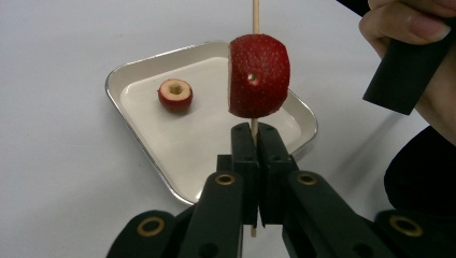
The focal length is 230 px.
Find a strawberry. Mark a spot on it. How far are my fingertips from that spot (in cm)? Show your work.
Where the fingertips would meet: at (248, 144), depth ≈ 11.4 cm
Strawberry: at (258, 61), depth ≈ 8.0 cm
Forward = object depth - fingertip depth = 8.0 - 11.4 = -3.4 cm
Right of the fingertips ≈ 0.1 cm
Down from the fingertips ≈ -3.1 cm
Distance = sqrt(forward^2 + right^2 + down^2) = sqrt((-3.4)^2 + 0.1^2 + (-3.1)^2) = 4.6 cm
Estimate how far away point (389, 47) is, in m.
0.120
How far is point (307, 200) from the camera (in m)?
0.061
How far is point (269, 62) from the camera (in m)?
0.081
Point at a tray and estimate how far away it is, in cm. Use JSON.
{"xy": [183, 140], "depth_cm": 19.2}
